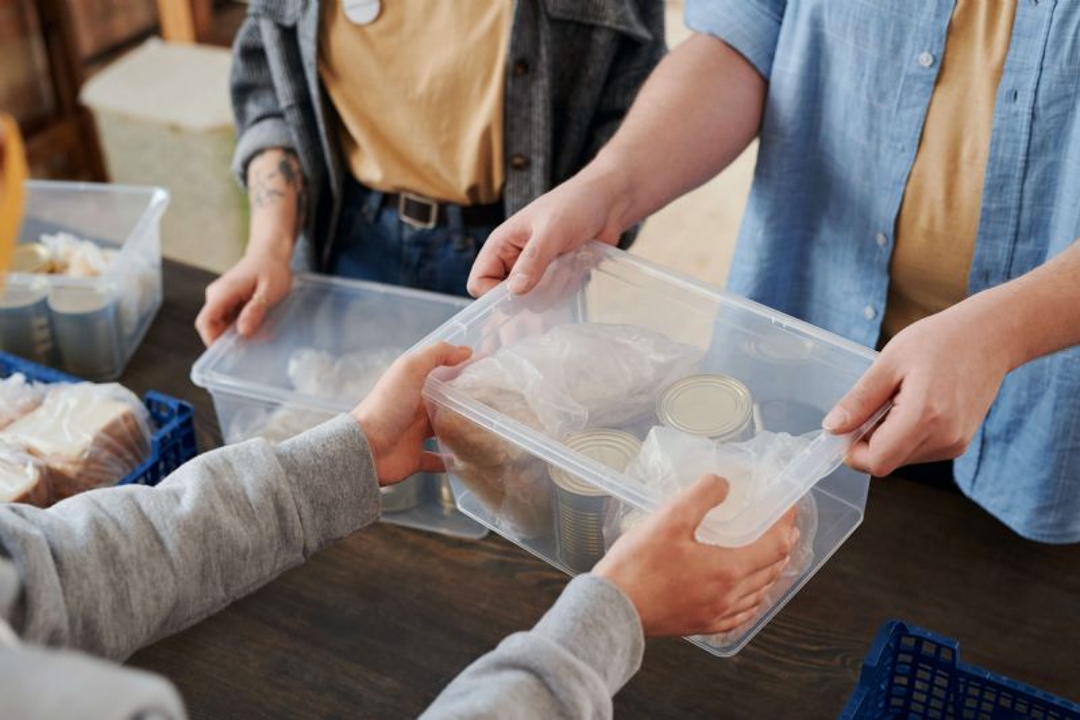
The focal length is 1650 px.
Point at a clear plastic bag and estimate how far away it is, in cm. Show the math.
Location: (554, 407)
Endpoints: (456, 474), (659, 334)
Apparent size = sqrt((659 - 456)**2 + (474 - 334)**2) = 247 px
True size ~ 19.2 cm
Distance from the camera = focal length * true size / apparent size = 1650 * 19.2 / 247 = 128.3 cm
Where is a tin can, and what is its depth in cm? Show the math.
Location: (587, 497)
Endpoints: (567, 566), (606, 430)
Apparent size = sqrt((606 - 567)**2 + (566 - 430)**2) = 141 px
True size ~ 10.7 cm
Distance from the camera = focal length * true size / apparent size = 1650 * 10.7 / 141 = 125.2 cm
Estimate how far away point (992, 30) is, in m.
1.44
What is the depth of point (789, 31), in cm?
155.3
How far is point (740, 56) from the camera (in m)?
1.61
